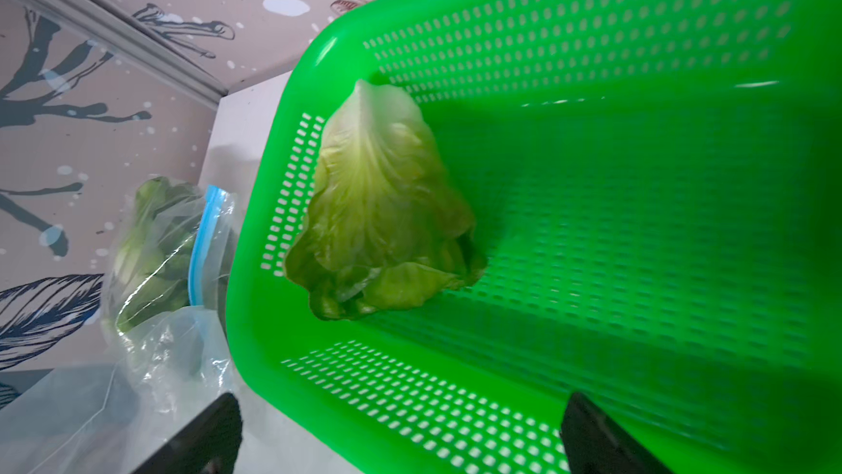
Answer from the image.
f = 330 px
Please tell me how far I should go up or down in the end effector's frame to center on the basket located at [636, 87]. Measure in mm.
Up 67 millimeters.
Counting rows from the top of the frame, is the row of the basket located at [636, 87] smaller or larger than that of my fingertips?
Smaller.
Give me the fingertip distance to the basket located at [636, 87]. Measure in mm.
238 millimeters.
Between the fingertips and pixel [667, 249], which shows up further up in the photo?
Pixel [667, 249].
